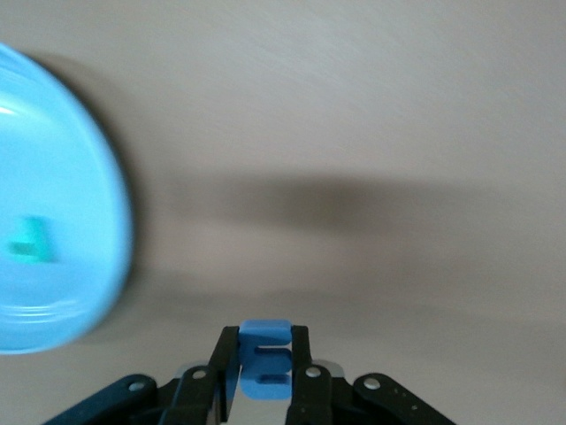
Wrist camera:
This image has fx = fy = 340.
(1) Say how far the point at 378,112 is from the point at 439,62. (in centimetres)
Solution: Straight line: 3.9 centimeters.
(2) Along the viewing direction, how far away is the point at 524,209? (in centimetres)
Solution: The point at 524,209 sits about 19.4 centimeters away.
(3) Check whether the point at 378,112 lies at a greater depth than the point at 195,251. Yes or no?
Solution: No
